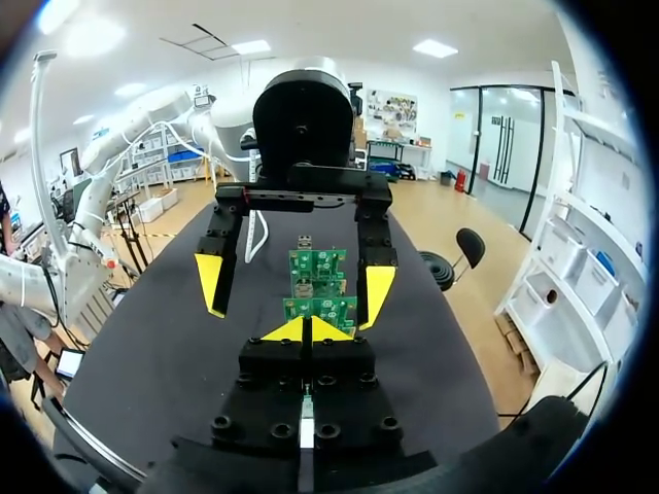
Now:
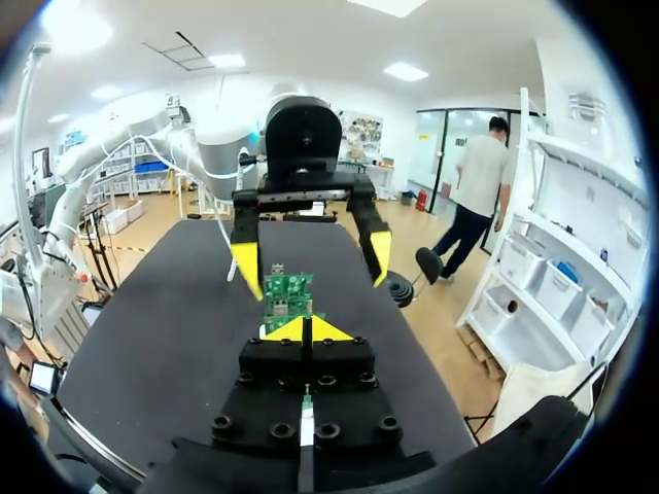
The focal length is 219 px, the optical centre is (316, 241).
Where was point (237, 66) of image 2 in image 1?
[262, 51]
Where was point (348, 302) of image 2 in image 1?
hidden
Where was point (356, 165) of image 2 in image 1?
[393, 144]
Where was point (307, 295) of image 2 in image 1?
[339, 274]
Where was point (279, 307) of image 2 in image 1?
[303, 288]
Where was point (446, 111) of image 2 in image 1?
[479, 89]
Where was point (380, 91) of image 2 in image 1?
[411, 69]
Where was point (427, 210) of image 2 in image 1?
[466, 191]
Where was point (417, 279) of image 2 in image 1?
[458, 262]
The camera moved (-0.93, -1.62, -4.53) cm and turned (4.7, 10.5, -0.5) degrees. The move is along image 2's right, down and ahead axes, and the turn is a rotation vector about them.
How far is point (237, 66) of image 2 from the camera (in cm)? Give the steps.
Same point in image 1: (262, 51)
Lens distortion: too large to triangulate
Depth ≈ 303.5 cm
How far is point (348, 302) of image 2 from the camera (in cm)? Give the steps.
Same point in image 1: hidden, so can't triangulate
Depth ≈ 46.2 cm
